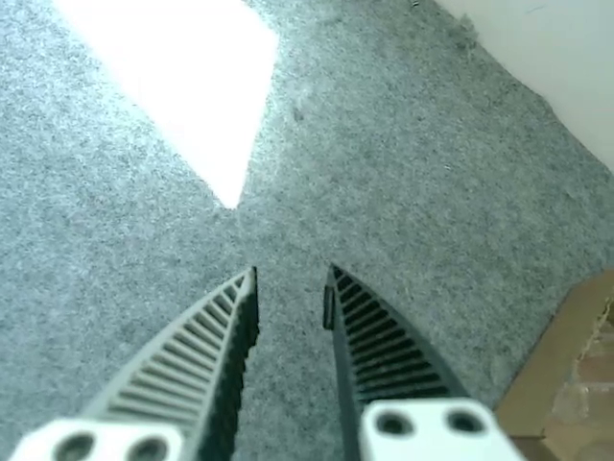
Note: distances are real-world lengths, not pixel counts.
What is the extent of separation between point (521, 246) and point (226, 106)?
0.238 metres

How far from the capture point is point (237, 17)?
323 millimetres

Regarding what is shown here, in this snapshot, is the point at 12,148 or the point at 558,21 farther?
the point at 558,21

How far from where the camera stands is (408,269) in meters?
0.287

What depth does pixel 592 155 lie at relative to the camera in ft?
1.267

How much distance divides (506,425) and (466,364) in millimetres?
40

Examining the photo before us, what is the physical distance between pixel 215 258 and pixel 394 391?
178 mm

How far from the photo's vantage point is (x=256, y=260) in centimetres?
25.7

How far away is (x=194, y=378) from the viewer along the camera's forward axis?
91 millimetres

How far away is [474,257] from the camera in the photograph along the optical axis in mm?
309

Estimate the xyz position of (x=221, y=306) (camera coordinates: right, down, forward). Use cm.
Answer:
(-2.3, 1.9, 11.8)

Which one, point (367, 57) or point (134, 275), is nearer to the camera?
point (134, 275)

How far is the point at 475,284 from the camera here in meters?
0.301

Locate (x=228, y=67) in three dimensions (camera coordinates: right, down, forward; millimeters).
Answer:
(-54, -118, 306)

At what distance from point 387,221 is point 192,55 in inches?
6.99

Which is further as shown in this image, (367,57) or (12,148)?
(367,57)

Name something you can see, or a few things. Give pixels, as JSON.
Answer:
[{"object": "box", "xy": [576, 379]}]

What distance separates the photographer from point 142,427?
2.88 inches
